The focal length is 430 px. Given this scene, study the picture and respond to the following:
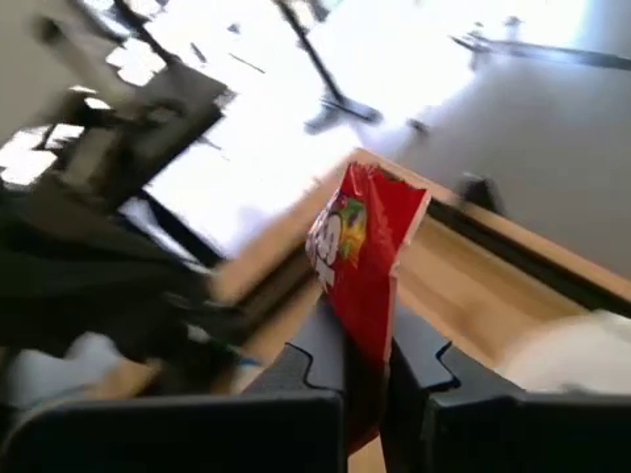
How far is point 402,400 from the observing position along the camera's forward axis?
0.069 m

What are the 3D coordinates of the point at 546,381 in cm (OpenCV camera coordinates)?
(17.2, 10.9, 31.2)

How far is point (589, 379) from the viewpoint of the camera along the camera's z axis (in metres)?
0.315

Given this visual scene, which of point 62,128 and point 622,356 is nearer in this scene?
point 62,128

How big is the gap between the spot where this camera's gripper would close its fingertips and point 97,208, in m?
0.165

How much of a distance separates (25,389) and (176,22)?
348.0 centimetres

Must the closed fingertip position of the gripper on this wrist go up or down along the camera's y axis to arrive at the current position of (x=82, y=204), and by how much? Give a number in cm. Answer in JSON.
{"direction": "up", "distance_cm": 3.4}

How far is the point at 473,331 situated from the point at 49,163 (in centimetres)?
39.7

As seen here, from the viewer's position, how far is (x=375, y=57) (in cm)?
293.6

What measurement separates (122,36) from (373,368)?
1.347 m

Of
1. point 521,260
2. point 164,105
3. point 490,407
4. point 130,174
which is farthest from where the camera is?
point 164,105

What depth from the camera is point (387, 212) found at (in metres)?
0.078

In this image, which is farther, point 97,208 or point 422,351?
point 97,208

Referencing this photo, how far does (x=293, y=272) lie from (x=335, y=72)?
9.174 ft

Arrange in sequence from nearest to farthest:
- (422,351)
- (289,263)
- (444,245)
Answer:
(422,351) < (444,245) < (289,263)

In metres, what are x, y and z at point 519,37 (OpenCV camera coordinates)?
(1.086, -1.058, 2.215)

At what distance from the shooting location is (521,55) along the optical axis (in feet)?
6.962

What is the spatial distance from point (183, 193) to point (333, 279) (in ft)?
10.319

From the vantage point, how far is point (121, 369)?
0.681 metres

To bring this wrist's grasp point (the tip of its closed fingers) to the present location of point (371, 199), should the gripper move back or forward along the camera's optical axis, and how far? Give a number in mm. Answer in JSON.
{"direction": "back", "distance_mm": 29}

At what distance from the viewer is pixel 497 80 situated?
2.094 meters

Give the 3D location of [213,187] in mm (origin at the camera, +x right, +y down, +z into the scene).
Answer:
(-688, -335, 2896)

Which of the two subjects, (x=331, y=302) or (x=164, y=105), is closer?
(x=331, y=302)

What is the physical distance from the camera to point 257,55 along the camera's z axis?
346.3cm

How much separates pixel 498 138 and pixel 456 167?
8.64 inches

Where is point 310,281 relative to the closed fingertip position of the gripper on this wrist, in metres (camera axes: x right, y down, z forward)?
(-0.019, 0.046, 0.500)

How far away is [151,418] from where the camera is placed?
0.112ft
